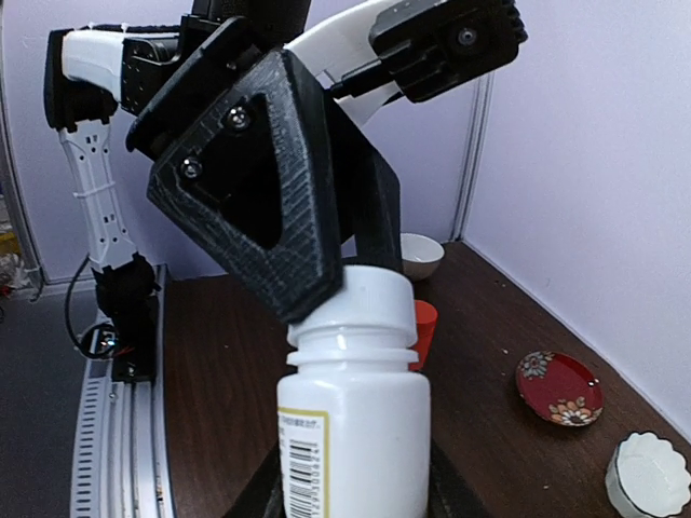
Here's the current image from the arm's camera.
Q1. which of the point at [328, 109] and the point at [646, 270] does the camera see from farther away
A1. The point at [646, 270].

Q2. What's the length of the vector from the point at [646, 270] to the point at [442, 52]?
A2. About 609 mm.

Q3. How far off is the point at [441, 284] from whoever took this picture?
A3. About 732 mm.

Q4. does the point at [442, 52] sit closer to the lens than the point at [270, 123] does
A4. Nope.

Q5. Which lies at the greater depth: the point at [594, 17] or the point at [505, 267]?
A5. The point at [505, 267].

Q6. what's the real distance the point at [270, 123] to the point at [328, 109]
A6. About 36 mm.

